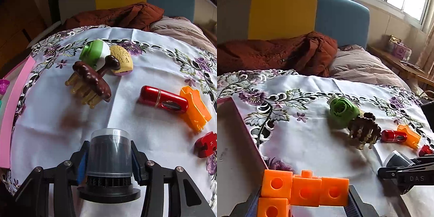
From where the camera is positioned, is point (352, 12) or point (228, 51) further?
point (352, 12)

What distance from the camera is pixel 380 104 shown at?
463 mm

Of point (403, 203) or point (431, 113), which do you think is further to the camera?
point (403, 203)

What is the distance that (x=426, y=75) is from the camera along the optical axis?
1.160m

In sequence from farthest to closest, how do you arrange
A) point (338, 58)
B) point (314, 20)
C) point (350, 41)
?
point (350, 41), point (314, 20), point (338, 58)

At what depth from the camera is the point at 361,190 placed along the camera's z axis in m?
0.215

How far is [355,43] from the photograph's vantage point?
1.017m

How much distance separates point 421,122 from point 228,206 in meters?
0.529

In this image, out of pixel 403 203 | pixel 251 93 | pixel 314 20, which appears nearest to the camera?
pixel 403 203

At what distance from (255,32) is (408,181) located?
3.135ft

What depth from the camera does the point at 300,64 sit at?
0.675 m

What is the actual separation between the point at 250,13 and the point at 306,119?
810 mm

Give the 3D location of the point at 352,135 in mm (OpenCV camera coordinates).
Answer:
(49, 46, 286)

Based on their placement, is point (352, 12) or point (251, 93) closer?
point (251, 93)

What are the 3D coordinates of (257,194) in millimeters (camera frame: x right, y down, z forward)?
(-41, 51, 82)

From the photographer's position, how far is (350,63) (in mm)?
733

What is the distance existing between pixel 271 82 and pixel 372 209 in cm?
39.9

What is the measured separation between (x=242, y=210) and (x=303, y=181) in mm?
43

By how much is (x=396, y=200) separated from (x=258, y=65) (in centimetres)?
60.4

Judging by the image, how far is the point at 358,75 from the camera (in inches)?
26.59

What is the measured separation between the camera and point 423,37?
4.681 ft

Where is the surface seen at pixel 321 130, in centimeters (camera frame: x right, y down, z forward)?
(-0.8, 4.1, 30.1)

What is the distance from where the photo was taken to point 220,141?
0.719 ft
